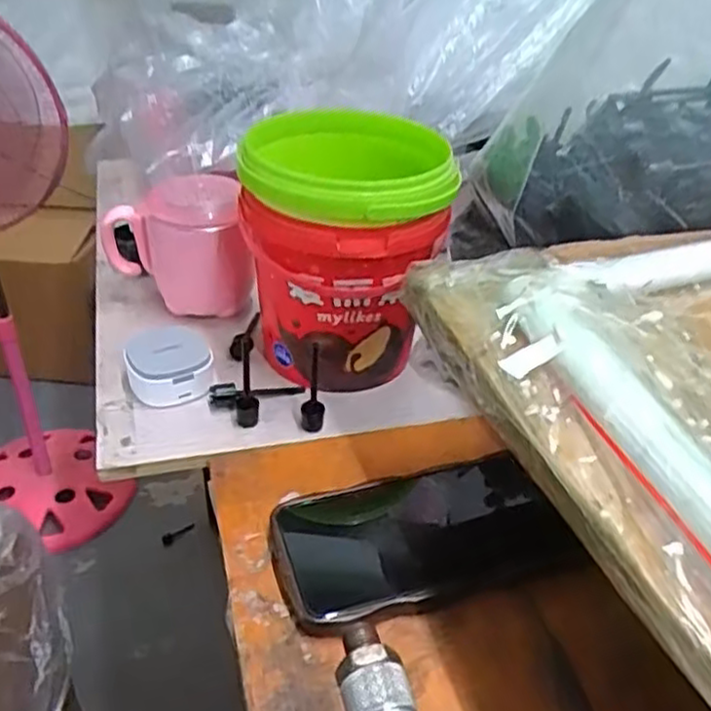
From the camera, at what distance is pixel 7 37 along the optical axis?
32.42 inches

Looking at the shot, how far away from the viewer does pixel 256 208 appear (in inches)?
17.12

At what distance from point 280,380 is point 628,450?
28.7cm

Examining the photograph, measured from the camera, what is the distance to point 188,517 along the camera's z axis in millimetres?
1287

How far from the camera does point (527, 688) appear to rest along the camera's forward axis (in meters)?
0.327

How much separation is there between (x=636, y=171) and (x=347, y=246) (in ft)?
0.563

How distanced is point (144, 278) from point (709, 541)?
0.470 m

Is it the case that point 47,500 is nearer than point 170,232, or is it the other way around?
point 170,232

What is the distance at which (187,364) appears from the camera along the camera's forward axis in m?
0.464

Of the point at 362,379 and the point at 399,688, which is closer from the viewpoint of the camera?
the point at 399,688

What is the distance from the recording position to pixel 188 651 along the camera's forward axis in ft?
3.558

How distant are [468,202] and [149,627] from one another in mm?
893

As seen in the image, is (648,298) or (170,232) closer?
(648,298)

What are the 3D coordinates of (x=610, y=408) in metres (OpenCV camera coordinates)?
(0.091, 0.019, 0.260)

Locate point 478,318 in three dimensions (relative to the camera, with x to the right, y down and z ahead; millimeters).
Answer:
(54, -17, 321)

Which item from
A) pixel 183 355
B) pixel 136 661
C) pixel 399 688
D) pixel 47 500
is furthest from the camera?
pixel 47 500

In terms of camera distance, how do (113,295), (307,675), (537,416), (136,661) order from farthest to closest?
(136,661) → (113,295) → (307,675) → (537,416)

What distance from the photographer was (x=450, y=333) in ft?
1.066

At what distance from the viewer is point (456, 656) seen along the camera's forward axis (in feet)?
1.109

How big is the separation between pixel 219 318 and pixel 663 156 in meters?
0.327

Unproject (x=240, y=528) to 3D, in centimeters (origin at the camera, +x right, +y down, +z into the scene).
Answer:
(-6.2, 9.3, 39.1)

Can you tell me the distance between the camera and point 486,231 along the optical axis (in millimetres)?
537

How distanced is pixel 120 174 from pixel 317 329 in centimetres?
39.7
